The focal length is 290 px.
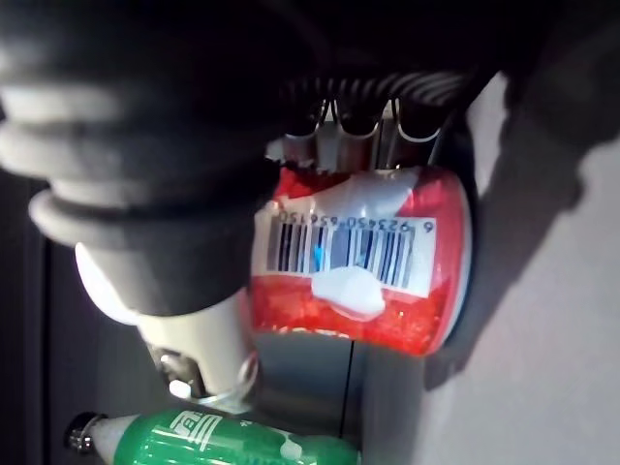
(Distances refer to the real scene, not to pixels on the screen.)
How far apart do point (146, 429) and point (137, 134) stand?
230mm

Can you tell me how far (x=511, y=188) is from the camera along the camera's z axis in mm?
64

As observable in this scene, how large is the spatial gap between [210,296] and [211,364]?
0.074 feet

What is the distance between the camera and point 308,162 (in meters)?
0.133

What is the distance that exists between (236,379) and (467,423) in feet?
0.204

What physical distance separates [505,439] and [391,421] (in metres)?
0.128

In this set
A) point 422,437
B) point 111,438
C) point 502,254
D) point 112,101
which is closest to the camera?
point 112,101

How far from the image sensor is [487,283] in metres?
0.072

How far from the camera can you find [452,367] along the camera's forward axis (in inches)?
3.52

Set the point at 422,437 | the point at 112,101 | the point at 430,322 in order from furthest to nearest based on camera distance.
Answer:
the point at 422,437
the point at 430,322
the point at 112,101

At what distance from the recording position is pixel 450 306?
8.5 centimetres

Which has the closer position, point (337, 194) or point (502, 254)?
point (502, 254)

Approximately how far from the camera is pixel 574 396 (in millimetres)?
41

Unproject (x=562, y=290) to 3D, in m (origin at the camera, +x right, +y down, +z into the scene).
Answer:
(0.041, 0.007, 0.046)

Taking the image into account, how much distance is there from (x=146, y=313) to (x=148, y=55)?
0.051 meters

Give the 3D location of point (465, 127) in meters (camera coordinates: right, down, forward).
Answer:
(0.053, -0.037, 0.095)

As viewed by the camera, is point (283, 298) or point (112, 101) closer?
point (112, 101)

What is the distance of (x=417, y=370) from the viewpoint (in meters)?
0.127

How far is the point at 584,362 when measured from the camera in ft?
0.132

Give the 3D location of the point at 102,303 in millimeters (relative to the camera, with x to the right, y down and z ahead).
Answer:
(-59, 18, 86)

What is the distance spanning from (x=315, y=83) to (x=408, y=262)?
0.180ft

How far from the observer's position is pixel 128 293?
62 mm
